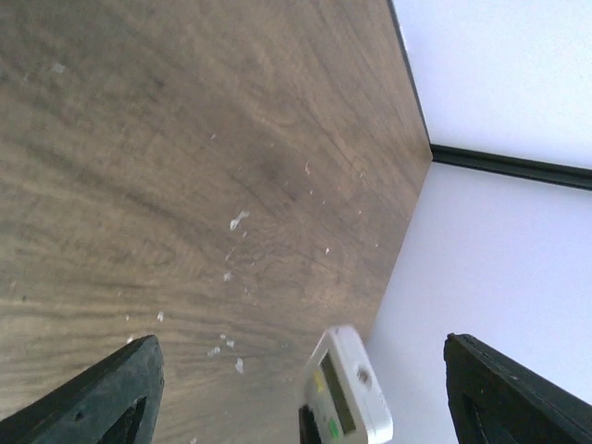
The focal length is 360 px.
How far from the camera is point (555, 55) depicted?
427 millimetres

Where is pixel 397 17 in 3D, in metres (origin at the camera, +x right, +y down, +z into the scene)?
(0.125, -0.266, 0.459)

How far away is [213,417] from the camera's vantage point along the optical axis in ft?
1.07

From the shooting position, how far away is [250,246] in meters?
0.30

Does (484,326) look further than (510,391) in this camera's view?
Yes

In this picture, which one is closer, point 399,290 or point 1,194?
point 1,194

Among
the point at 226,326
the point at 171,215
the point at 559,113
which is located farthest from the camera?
the point at 559,113

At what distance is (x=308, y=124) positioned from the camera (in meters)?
0.33

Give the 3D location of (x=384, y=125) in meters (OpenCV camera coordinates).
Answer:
(0.113, -0.133, 0.482)

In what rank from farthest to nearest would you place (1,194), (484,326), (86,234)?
(484,326) → (86,234) → (1,194)

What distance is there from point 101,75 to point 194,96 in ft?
0.19

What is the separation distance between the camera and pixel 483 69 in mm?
497

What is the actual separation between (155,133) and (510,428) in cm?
20.2

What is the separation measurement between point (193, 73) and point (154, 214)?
87mm

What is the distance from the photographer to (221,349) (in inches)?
12.19

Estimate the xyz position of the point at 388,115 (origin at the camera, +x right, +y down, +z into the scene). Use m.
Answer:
(0.118, -0.147, 0.482)

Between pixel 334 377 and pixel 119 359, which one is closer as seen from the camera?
pixel 119 359

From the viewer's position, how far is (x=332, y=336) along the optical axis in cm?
17.7

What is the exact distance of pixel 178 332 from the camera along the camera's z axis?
0.854ft

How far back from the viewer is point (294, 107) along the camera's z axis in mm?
306

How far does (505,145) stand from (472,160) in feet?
0.26

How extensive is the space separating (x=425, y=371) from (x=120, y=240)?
0.65 meters

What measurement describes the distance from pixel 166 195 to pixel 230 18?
118 millimetres
